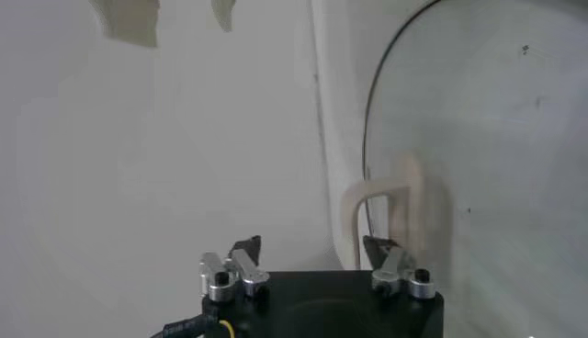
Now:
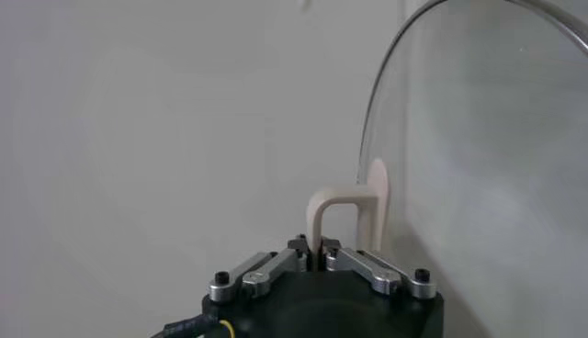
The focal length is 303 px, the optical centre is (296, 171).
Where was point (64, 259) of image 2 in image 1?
out of view
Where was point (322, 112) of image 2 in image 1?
[235, 144]
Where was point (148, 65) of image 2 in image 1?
[30, 100]
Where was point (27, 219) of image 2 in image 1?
out of view
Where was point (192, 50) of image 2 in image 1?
[83, 83]
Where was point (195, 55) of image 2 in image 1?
[87, 88]
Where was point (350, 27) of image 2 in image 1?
[257, 56]
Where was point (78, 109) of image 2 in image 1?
out of view
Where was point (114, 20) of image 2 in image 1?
out of view
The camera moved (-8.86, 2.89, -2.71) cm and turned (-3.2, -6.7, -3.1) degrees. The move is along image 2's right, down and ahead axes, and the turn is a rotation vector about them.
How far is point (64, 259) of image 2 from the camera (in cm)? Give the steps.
In image 1: out of view, so can't triangulate
Estimated depth: about 64.7 cm
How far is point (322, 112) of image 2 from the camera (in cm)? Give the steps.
In image 1: (235, 144)
Lens distortion: small
With the camera's turn undone = (235, 144) rotated by (3.2, 6.7, 3.1) degrees = (273, 125)
Disparity in x = 273 - 322 = -49 px
Pixels from centre = 273 - 296 = -23 px
Depth = (focal length * move right - pixels from centre * move ahead) / disparity = (303 * (-8.86) - (-23) * (-2.71)) / (-49) = (-2684.58 - 62.33) / (-49) = -2746.91 / (-49) = 56.1 cm
